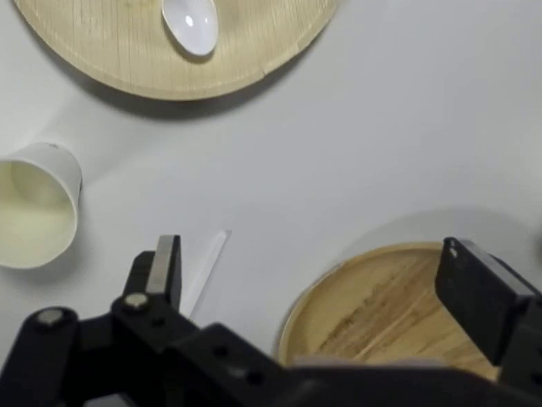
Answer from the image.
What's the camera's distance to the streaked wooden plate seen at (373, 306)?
0.479m
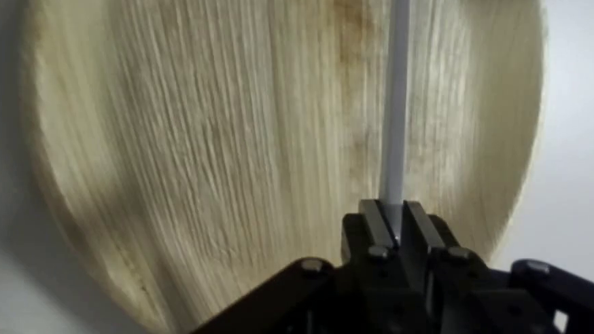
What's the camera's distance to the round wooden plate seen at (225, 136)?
0.204m
